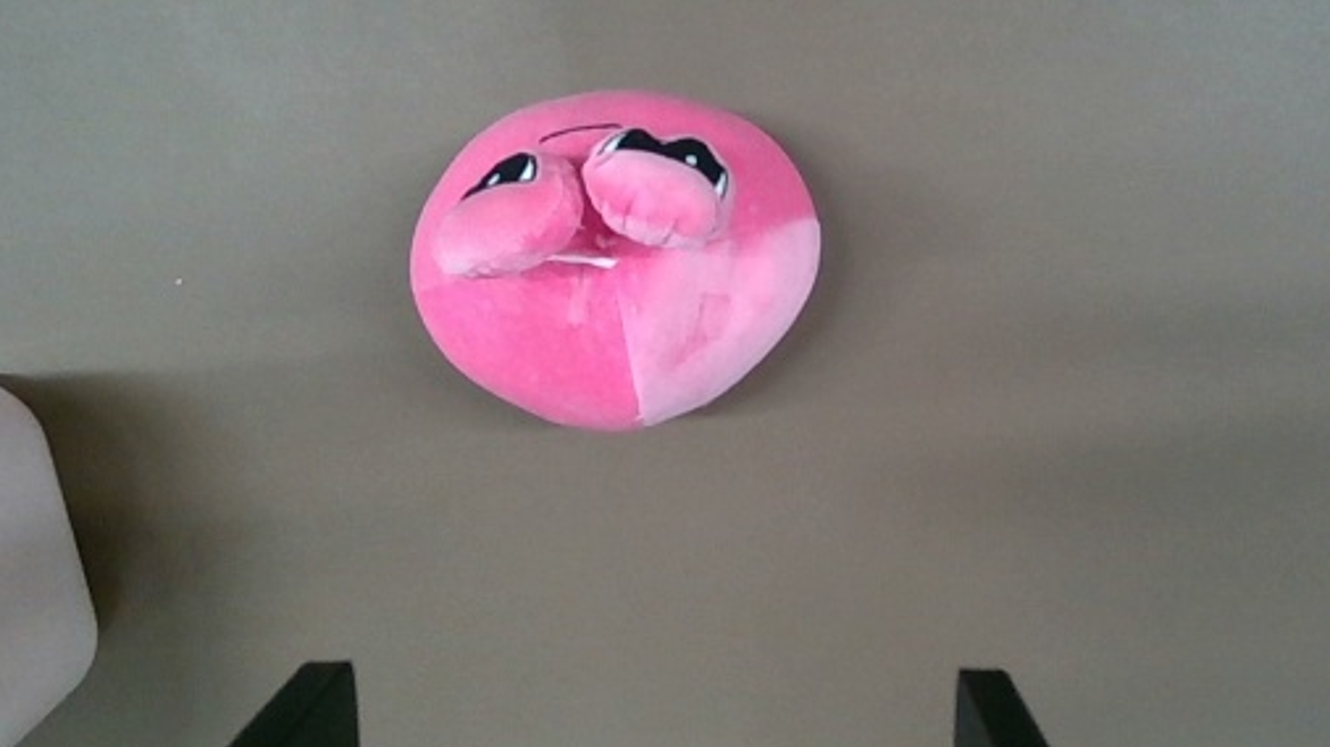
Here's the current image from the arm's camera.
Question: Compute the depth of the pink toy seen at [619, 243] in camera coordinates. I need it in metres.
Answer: It's roughly 0.401 m from the lens.

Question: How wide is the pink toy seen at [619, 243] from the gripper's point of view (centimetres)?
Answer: I'd estimate 16.4 cm.

